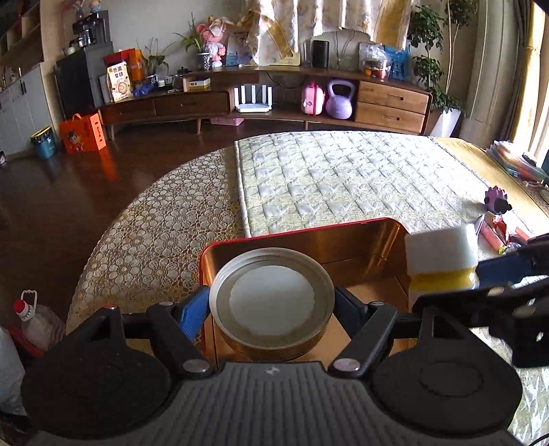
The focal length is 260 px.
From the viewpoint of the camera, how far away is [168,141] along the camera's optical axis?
1.676 metres

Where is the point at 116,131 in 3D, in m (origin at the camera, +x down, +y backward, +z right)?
(-0.861, -1.851, -1.364)

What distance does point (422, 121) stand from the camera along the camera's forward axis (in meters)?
1.414

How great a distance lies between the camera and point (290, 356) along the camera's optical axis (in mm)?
119

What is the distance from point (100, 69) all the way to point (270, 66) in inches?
55.78

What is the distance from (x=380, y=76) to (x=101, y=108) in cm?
212.4

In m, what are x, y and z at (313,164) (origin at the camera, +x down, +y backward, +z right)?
(-0.109, -0.420, 0.069)

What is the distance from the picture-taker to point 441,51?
1157 millimetres

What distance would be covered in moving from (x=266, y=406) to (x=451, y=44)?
2060 mm

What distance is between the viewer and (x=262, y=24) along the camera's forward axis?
4.200 feet

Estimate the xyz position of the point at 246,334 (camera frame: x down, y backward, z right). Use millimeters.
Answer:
(54, -124, -13)

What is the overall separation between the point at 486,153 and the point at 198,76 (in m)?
1.730

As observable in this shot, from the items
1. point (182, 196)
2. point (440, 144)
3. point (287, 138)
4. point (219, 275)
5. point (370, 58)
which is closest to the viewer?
point (219, 275)

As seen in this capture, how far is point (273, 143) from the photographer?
0.452m

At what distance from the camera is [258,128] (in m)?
1.786

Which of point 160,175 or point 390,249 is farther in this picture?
point 160,175

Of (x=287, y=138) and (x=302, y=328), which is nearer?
(x=302, y=328)

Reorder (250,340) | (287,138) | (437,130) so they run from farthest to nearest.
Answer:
(437,130) > (287,138) > (250,340)

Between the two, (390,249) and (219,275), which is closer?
(219,275)

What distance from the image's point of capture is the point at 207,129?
1.815 m

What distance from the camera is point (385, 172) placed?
41.3cm

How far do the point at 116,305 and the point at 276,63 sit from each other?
5.914 ft

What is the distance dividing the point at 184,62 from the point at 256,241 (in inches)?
80.37
